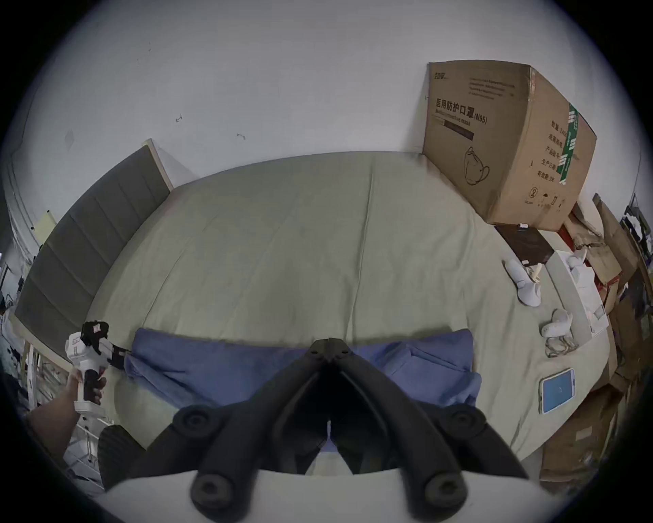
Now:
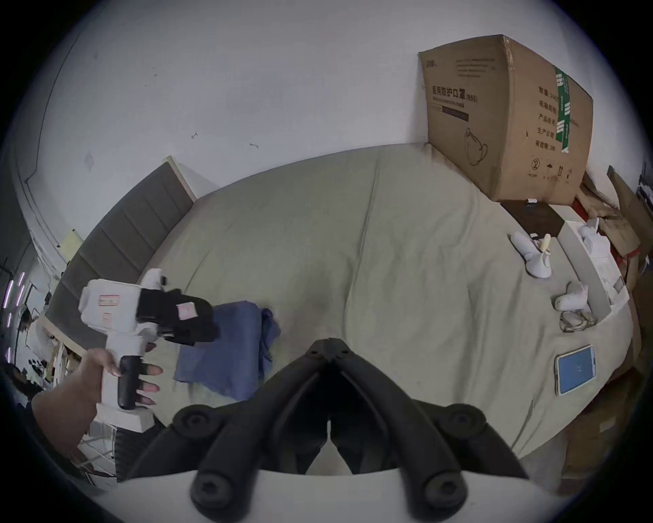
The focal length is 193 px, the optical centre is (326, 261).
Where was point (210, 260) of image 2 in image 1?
[185, 263]
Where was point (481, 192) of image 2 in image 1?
[476, 213]
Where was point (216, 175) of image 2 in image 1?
[196, 164]
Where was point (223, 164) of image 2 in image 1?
[205, 152]
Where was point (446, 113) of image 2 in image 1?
[447, 128]
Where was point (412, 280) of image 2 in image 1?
[413, 306]
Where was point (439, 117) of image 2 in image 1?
[439, 131]
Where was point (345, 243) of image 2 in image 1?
[340, 258]
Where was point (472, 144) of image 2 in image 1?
[473, 164]
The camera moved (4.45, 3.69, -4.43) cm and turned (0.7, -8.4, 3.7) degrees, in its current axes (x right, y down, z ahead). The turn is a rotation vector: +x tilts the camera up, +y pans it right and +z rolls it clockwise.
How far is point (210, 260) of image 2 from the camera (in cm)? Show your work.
In image 1: (185, 263)
Lens distortion: too large to triangulate
Estimated depth ≈ 53.3 cm
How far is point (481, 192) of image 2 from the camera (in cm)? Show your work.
In image 1: (476, 213)
Lens distortion: too large to triangulate
Estimated depth ≈ 44.9 cm
